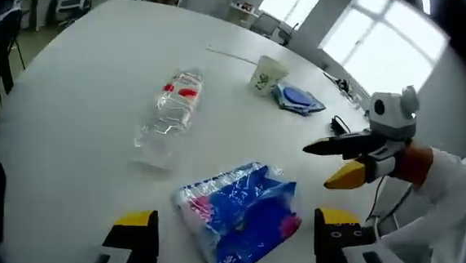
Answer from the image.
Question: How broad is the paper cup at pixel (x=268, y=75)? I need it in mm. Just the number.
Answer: 57

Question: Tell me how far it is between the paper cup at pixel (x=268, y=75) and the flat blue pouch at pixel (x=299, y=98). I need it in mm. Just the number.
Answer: 165

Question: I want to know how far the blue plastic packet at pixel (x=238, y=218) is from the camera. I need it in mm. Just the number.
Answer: 160

